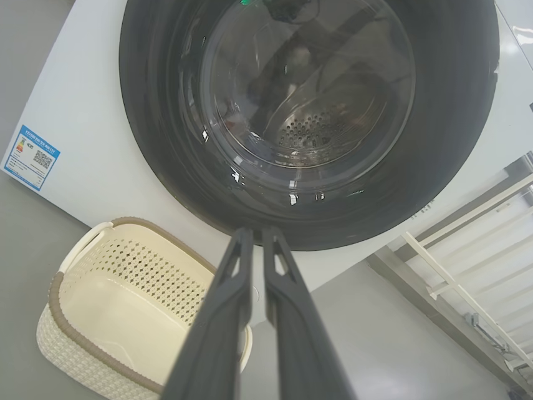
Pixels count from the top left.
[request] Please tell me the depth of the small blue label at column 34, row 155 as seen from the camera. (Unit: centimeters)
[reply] 48.1 cm.
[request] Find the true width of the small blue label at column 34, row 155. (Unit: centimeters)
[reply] 7.0 cm.
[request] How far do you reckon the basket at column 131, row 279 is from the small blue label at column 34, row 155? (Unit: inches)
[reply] 10.5 in.
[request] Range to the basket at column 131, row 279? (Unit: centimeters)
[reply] 54.5 cm.
